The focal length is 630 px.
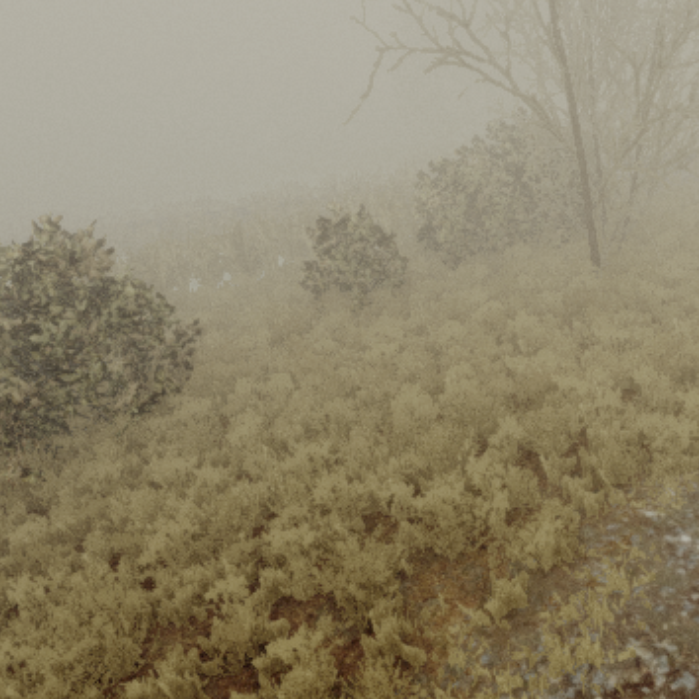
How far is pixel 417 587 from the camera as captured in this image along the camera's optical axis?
5.96 meters

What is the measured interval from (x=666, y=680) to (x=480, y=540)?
78.8 inches

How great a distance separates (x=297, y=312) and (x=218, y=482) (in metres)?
7.18

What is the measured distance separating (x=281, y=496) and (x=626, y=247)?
9983 mm

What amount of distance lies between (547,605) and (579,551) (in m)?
0.64

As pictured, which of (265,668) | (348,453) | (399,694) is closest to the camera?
(399,694)

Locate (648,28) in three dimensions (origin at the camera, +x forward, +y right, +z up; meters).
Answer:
(15.02, 7.70, 8.28)

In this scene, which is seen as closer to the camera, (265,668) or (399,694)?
(399,694)

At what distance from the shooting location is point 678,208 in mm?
15443

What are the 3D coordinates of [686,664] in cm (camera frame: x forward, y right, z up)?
(440, 247, -231)

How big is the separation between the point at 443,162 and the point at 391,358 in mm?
6973

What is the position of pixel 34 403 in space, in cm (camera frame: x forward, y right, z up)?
(910, -407, -69)

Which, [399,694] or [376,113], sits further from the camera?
[376,113]

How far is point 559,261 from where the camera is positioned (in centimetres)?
1317

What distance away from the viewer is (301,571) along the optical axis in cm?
615

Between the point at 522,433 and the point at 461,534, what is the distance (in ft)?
5.12

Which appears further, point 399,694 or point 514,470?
point 514,470

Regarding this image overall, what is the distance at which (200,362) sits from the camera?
12441 millimetres

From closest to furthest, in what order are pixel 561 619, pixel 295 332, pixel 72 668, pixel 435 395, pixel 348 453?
pixel 561 619 → pixel 72 668 → pixel 348 453 → pixel 435 395 → pixel 295 332

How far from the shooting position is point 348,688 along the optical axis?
4.67 meters

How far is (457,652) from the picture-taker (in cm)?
500

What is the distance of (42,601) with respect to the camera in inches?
282

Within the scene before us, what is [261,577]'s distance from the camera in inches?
246
